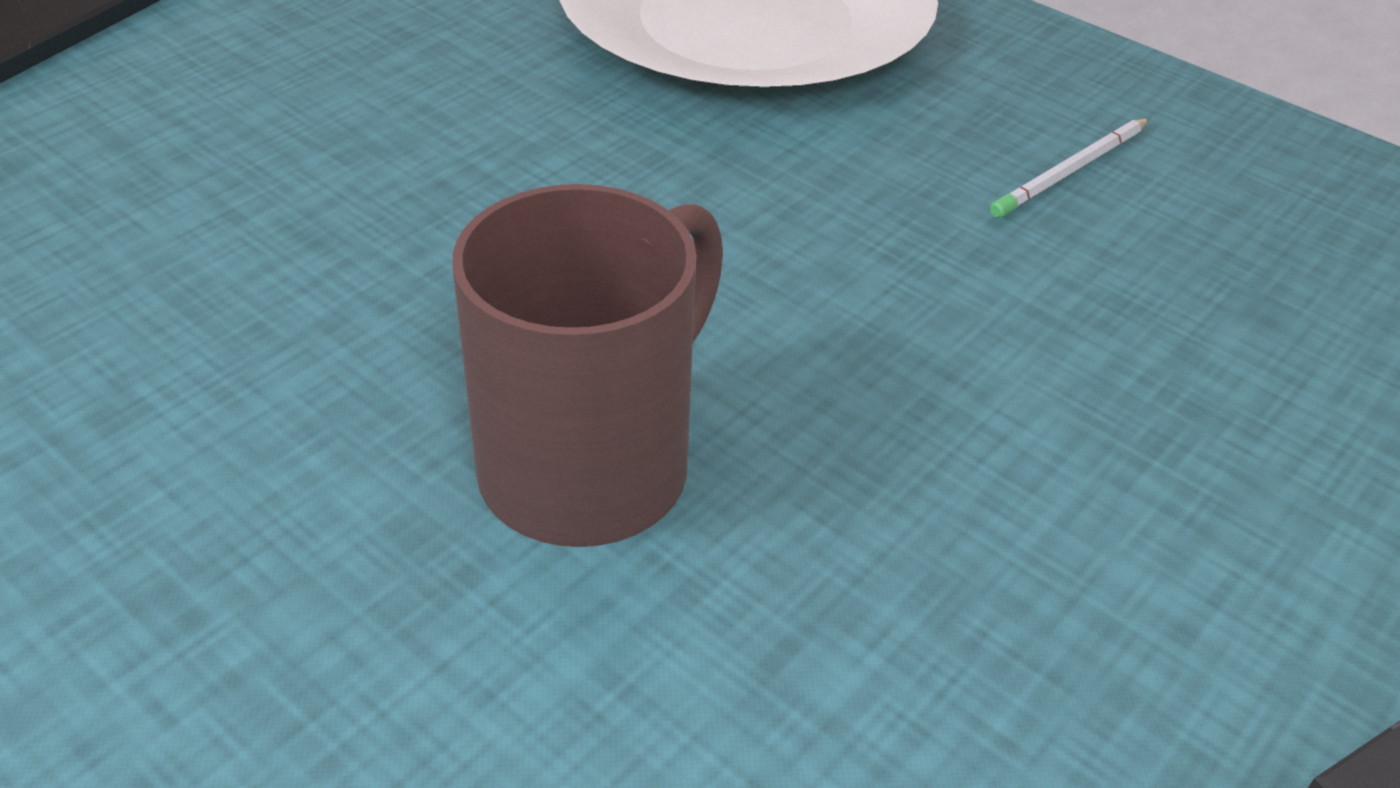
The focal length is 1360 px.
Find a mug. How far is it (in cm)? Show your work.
Pixel: (582, 392)
Endpoints: (539, 541), (599, 185)
Apparent span = √((599 − 539)² + (541 − 185)²) = 361 px
True span ≈ 11.7 cm
Depth = focal length × true span ÷ apparent span = 1360 × 11.7 ÷ 361 = 44.1 cm
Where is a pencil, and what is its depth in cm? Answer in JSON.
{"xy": [1065, 168], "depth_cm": 60.8}
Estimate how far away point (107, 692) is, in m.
0.403
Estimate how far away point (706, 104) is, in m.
0.648
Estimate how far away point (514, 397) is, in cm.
40.8
